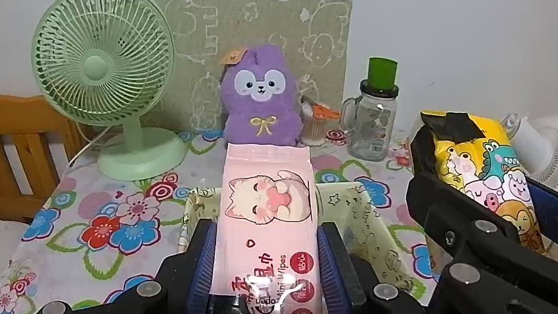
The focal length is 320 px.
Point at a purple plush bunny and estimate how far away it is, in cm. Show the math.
Location: (259, 87)
Opposite edges: (222, 100), (296, 93)
Span in pixels = √((296 - 222)² + (100 - 93)²) = 74 px
Actual span ≈ 13.4 cm
Depth = focal length · actual span / span in pixels = 320 · 13.4 / 74 = 57.9 cm
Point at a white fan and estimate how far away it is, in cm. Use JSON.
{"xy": [538, 137], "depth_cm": 57.0}
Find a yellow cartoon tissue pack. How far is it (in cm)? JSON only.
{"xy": [480, 166], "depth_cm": 11.2}
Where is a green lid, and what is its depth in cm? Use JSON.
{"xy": [381, 68], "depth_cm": 51.7}
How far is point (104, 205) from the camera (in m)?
0.45
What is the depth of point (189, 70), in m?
0.63
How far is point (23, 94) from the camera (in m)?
0.60
